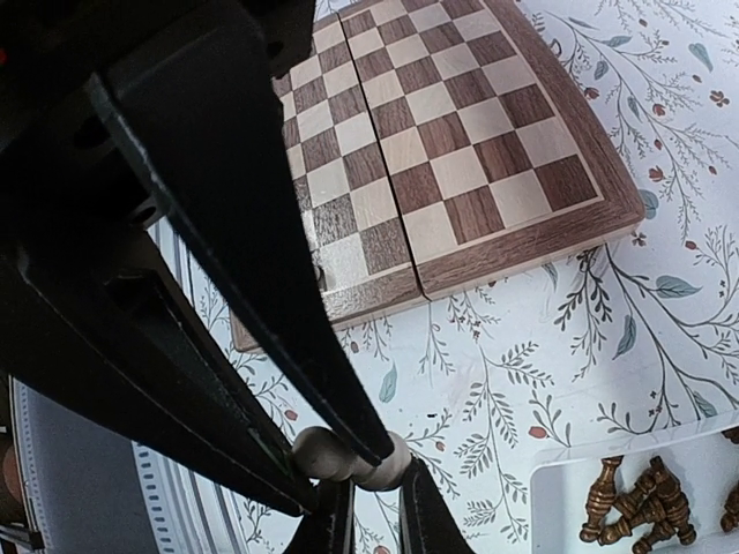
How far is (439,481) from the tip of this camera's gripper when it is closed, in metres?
0.153

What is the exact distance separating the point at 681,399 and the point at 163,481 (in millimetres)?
417

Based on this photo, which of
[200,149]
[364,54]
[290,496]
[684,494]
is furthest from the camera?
[364,54]

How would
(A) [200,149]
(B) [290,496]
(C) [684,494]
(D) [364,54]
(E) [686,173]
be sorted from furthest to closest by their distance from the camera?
(D) [364,54] → (E) [686,173] → (C) [684,494] → (B) [290,496] → (A) [200,149]

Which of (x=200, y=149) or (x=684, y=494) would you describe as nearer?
(x=200, y=149)

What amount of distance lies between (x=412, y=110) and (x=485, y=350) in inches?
6.63

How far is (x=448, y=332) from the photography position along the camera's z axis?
0.241m

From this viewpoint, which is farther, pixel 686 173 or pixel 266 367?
pixel 266 367

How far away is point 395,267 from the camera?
0.237m

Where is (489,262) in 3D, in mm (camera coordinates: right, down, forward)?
(66, -7, 215)

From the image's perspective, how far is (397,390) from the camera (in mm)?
244

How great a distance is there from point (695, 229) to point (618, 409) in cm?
12.5

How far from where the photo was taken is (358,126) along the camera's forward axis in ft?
0.895

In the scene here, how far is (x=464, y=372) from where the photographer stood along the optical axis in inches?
9.11

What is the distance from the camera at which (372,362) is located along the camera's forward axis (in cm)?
25.5

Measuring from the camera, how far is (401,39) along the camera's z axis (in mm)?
280

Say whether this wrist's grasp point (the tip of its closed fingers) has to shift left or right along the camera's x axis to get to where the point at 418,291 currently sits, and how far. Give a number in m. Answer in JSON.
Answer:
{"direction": "right", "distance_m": 0.026}

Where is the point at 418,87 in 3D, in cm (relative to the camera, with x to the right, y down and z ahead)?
(3.4, -13.5, 26.2)

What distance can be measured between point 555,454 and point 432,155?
201 mm

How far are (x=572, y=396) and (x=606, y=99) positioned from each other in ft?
0.679

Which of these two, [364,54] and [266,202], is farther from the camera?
[364,54]

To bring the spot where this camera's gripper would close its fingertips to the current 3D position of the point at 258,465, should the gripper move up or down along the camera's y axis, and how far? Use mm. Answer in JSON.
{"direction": "up", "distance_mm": 20}

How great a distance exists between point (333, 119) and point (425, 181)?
97 millimetres

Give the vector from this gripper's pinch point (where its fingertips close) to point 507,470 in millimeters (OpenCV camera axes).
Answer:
(80, 65, 113)

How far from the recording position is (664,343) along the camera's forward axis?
0.187 m

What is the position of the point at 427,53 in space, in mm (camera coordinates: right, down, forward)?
(43, -168, 267)

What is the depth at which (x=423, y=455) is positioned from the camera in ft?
0.747
